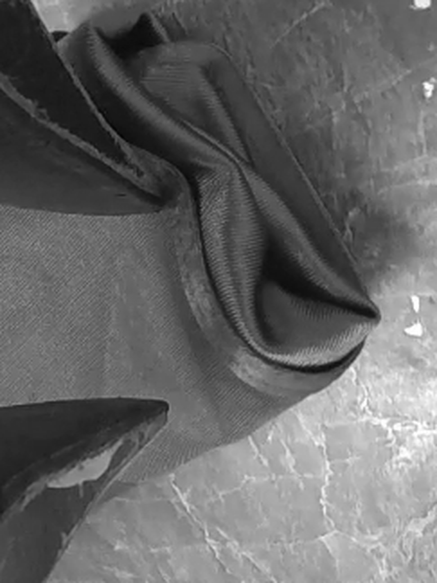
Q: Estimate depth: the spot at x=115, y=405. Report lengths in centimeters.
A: 14.1 centimetres
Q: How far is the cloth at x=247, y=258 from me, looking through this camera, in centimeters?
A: 14.2 centimetres
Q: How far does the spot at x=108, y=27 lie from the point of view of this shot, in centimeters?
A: 14.0 centimetres
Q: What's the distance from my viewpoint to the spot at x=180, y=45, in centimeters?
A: 13.8 centimetres
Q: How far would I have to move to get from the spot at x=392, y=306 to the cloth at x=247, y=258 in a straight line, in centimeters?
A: 3.1 centimetres
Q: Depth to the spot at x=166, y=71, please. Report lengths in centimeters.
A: 13.7 centimetres
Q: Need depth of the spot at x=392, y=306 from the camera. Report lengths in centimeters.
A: 14.9 centimetres
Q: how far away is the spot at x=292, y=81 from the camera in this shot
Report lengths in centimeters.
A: 13.6 centimetres
